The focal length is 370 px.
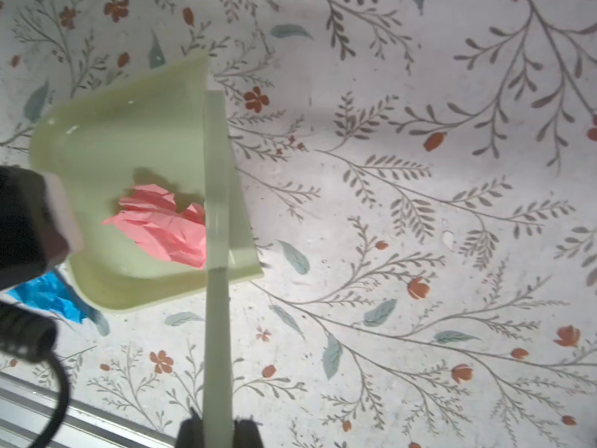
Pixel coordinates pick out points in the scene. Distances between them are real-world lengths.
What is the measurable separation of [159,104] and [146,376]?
0.186 meters

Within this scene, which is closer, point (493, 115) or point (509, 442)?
point (493, 115)

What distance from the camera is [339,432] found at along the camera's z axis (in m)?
0.259

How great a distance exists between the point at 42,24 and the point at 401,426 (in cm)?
34.4

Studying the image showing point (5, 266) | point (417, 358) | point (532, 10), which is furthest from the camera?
point (417, 358)

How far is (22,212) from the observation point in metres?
0.094

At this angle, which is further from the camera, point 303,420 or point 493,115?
point 303,420

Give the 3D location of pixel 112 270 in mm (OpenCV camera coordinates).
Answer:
(-128, 30, 232)

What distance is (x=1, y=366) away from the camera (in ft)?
0.868

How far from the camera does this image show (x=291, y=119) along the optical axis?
0.225m

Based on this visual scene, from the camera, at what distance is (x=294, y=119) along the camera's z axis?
0.225m

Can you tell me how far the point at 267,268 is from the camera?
0.791 ft

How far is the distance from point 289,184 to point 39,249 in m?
0.155

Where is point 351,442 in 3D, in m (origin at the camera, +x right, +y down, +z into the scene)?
(0.033, 0.139, 0.259)

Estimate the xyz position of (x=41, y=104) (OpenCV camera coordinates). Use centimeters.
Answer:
(-17.9, -7.9, 22.7)

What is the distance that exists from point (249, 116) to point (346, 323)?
0.136 metres

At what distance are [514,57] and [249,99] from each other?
13.8cm

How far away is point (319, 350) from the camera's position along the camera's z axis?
24.9 centimetres

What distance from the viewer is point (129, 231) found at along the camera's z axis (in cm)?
22.0

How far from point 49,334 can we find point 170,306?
0.183 metres

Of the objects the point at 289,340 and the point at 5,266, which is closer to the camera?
the point at 5,266

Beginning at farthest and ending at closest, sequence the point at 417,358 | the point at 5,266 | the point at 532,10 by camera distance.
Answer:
the point at 417,358, the point at 532,10, the point at 5,266

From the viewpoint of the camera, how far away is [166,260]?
22.6cm
